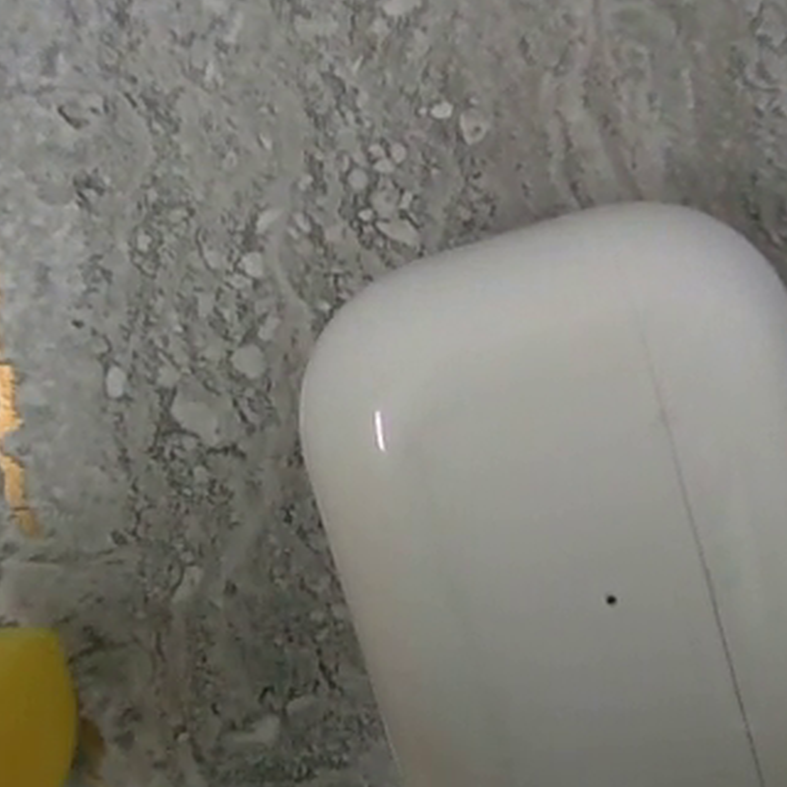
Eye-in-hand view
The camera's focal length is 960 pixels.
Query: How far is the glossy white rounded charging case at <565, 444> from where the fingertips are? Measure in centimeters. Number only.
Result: 3.0
